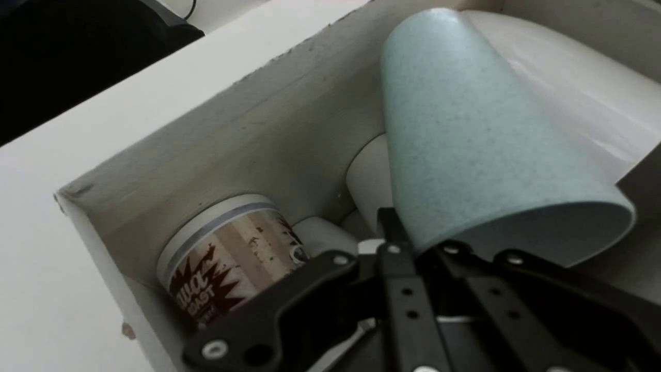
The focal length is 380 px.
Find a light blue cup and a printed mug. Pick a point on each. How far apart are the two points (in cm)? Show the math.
Light blue cup: at (480, 134), depth ≈ 13.2 cm
Printed mug: at (233, 259), depth ≈ 22.3 cm
Gap across the image ≈ 12.5 cm
Depth gap = 22.3 - 13.2 = 9.1 cm
Distance = sqrt(gap across the image^2 + depth gap^2) = sqrt(12.5^2 + 9.1^2) = 15.5 cm
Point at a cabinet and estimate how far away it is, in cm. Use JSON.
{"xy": [248, 123], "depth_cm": 20.9}
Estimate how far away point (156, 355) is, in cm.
13.6
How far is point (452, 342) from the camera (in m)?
0.09
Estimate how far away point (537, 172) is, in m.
0.12
